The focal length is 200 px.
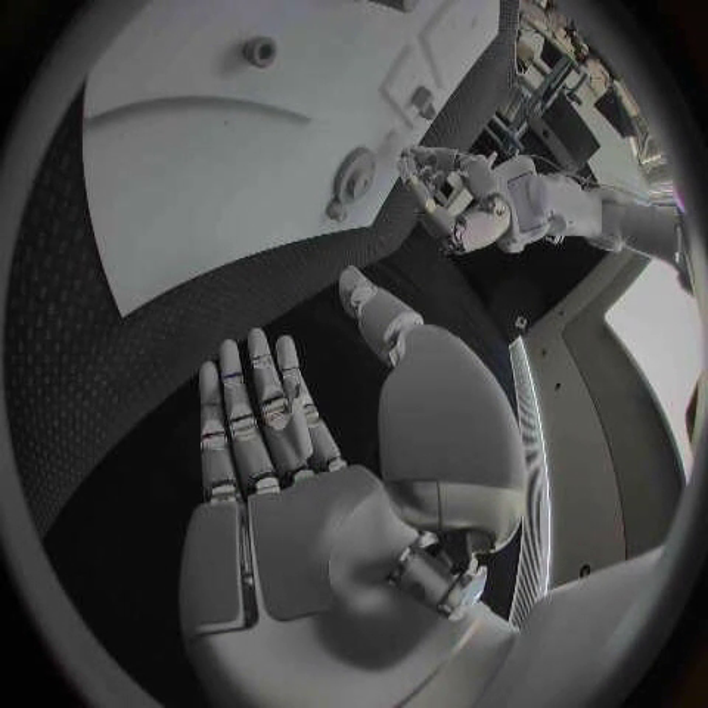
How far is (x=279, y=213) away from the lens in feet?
0.541

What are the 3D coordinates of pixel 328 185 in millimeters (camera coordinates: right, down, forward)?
(-22, -146, 185)

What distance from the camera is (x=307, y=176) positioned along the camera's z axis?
0.510ft

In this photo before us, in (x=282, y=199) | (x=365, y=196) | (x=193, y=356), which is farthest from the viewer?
(x=365, y=196)

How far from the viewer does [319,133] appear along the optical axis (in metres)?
0.126

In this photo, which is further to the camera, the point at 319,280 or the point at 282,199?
the point at 319,280

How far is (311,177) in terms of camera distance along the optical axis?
161mm

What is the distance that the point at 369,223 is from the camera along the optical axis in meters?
0.350

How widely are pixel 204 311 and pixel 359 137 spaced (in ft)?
0.717

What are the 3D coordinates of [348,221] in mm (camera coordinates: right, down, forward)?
(0, -164, 285)

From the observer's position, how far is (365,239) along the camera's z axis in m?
0.412

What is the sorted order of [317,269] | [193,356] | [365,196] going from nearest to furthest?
[193,356]
[365,196]
[317,269]

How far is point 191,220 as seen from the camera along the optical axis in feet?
0.323

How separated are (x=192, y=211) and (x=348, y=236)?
28.5 cm

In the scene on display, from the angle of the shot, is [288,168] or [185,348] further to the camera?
[185,348]

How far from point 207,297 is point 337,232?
0.688ft

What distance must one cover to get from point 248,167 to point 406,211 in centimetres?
49.4

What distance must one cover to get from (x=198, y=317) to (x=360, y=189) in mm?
214

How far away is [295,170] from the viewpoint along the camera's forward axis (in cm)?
14.1

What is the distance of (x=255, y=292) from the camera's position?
9.15 inches

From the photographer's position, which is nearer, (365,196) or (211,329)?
(211,329)

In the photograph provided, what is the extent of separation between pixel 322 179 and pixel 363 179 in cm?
5.1

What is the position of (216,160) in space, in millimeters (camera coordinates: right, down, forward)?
(-83, -96, 84)
